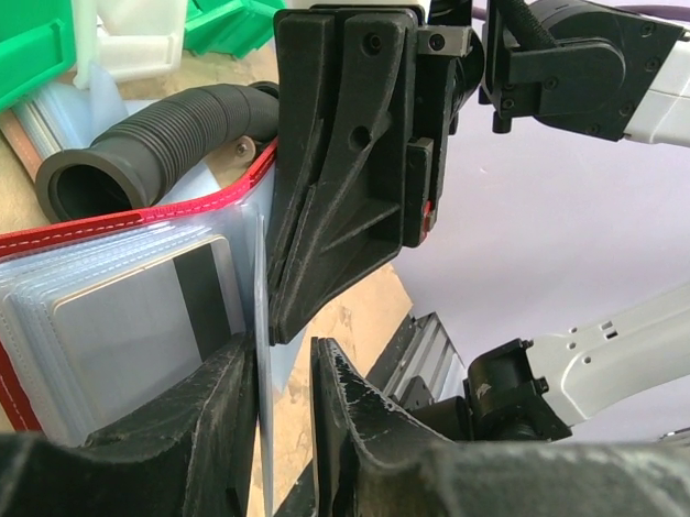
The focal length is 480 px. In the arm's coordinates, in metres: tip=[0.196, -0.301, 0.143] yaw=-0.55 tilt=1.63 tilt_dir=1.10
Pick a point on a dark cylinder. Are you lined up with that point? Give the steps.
Dark cylinder: at (145, 160)
Where the gripper would land, going straight down: (57, 468)
Gap right in the image ≈ -0.045 m (as if seen from straight overhead; perspective puts the point's pixel right of the landing spot)
Gap up in the image ≈ 0.124 m
Image right, in the arm's axes = (cos(yaw), sin(yaw)) = (cos(-0.55), sin(-0.55)) = (0.853, -0.523)
Image up, in the arm's axes = (-sin(yaw), cos(yaw)) = (0.523, 0.853)
Move = gap right · image right + gap up · image up = -0.045 · (0.853, -0.523) + 0.124 · (0.523, 0.853) = (0.026, 0.129) m
New position = tip + move = (0.196, -0.301) + (0.026, 0.129) = (0.222, -0.172) m
Length of the move = √(0.026² + 0.129²) = 0.132 m
Lined up (within 0.02 m)? 0.132 ≥ 0.02, so no
